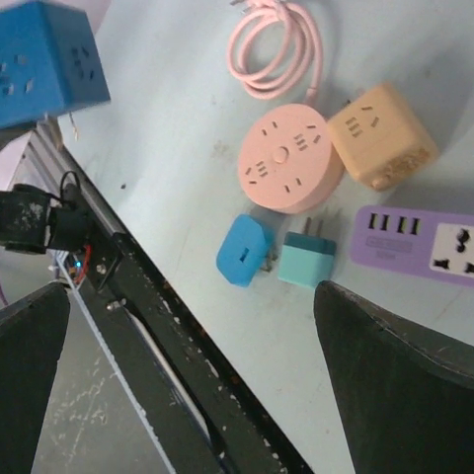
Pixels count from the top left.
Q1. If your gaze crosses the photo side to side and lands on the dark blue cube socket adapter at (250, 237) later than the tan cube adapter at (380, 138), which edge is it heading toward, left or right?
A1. Left

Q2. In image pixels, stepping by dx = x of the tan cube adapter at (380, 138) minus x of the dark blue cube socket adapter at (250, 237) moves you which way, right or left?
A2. Right

